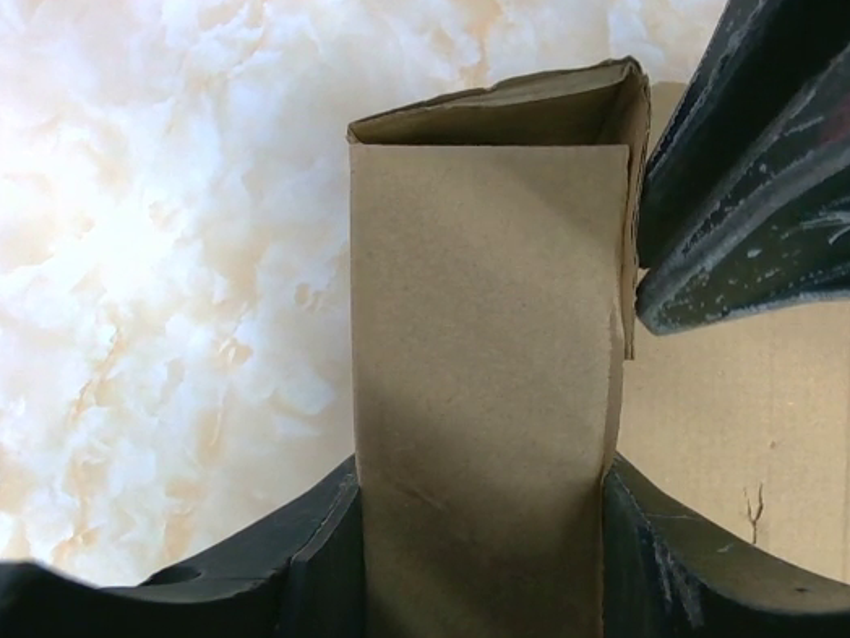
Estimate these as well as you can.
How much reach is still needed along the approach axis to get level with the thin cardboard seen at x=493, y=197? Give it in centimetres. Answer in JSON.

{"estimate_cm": 1.2}

